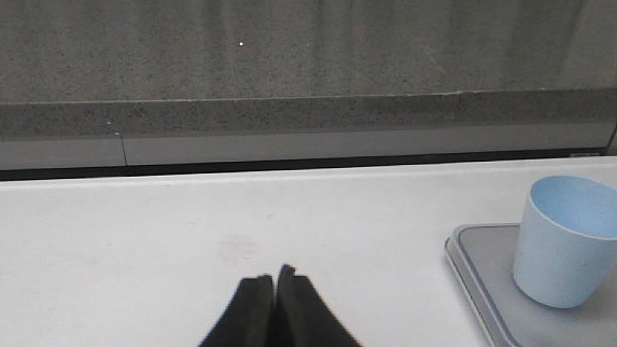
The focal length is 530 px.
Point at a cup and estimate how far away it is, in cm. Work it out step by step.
Pixel: (565, 255)
Edges: (556, 306), (581, 178)
Span in pixels = √((581 − 556)² + (306 − 178)²) = 130 px
Physical span ≈ 10.0 cm
Distance from the camera = focal length × physical span ÷ span in pixels = 530 × 10.0 ÷ 130 = 40.8 cm
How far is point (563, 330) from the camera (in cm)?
39.5
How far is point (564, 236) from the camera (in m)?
0.365
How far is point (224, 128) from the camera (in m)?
0.577
